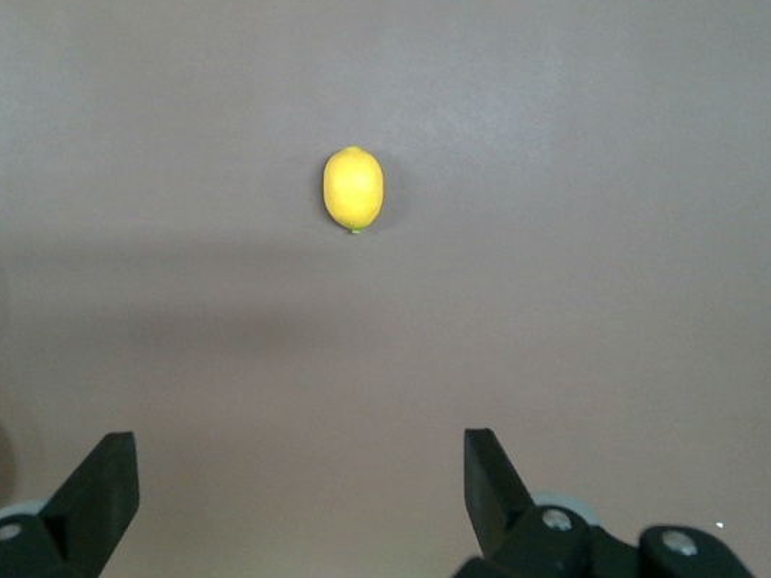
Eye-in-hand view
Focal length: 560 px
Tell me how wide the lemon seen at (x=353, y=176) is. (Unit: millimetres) 61
